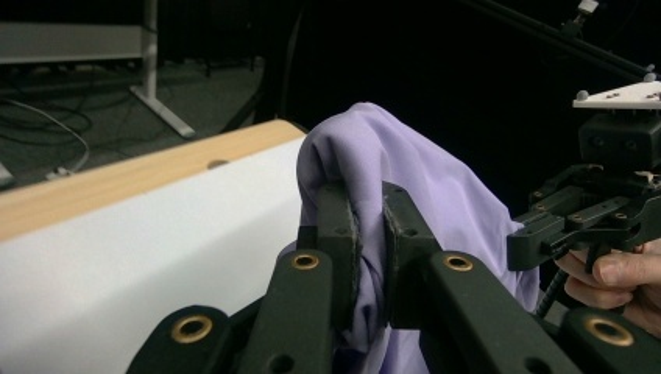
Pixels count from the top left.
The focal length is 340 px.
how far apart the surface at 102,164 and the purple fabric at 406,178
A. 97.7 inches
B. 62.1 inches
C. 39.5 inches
B
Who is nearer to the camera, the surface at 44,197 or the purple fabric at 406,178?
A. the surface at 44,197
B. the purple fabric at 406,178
B
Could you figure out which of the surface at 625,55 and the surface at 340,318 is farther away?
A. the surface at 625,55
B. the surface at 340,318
A
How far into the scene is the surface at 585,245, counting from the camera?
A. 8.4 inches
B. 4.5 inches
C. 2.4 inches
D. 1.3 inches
A
